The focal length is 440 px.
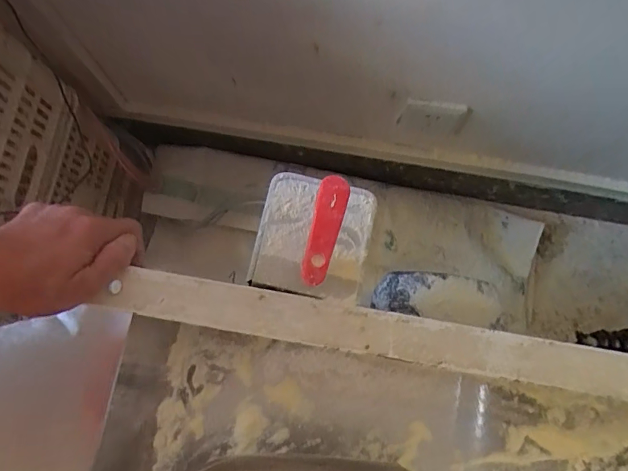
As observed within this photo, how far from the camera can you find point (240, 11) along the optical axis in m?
0.457

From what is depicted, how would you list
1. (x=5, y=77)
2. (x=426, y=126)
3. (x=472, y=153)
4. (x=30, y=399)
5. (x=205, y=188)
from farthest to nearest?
1. (x=205, y=188)
2. (x=472, y=153)
3. (x=426, y=126)
4. (x=5, y=77)
5. (x=30, y=399)

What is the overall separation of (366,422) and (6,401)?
35.0cm

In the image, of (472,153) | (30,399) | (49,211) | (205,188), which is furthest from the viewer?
(205,188)

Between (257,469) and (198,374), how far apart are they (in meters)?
0.094

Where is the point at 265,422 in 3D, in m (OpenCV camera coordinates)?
(-0.041, 0.159, 0.378)

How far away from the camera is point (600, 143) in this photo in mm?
743

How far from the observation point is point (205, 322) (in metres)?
0.336

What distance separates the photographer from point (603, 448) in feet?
1.258

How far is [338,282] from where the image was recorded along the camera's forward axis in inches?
13.85

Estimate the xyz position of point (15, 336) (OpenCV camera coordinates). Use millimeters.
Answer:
(-310, 105, 462)

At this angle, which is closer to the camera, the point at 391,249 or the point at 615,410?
the point at 615,410

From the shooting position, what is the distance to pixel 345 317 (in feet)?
1.115

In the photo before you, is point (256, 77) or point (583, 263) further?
point (583, 263)

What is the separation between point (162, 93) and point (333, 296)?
54.9 cm

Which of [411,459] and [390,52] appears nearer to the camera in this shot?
[411,459]

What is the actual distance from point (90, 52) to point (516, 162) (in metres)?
0.731

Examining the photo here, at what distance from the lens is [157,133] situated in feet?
2.934

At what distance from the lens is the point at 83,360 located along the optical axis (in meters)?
0.482

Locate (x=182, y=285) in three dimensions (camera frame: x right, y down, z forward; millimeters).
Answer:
(-100, 38, 338)

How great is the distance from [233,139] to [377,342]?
616mm

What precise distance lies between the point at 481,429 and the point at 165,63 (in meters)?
0.613

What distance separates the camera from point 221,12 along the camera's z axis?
0.459 metres
